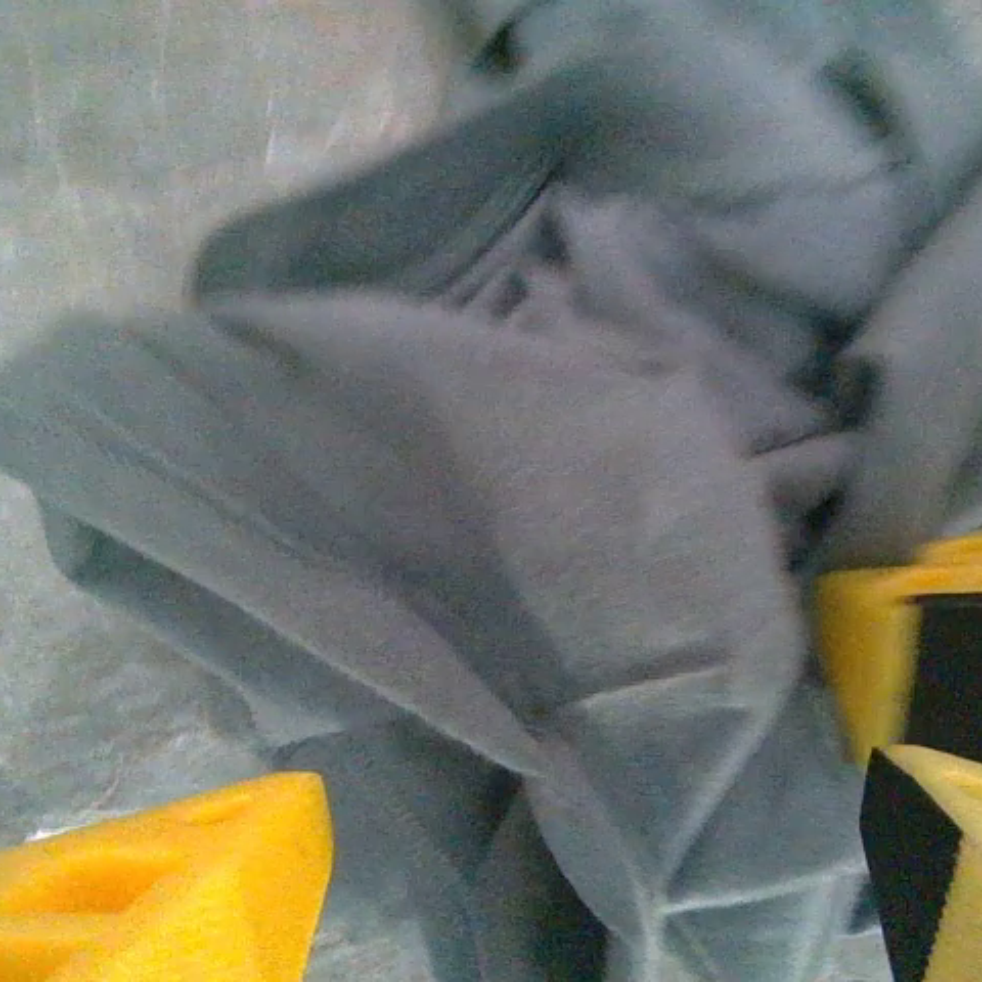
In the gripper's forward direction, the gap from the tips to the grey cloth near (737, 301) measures 4 inches.
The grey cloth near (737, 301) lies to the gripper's right.
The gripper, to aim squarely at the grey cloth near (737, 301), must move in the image up.
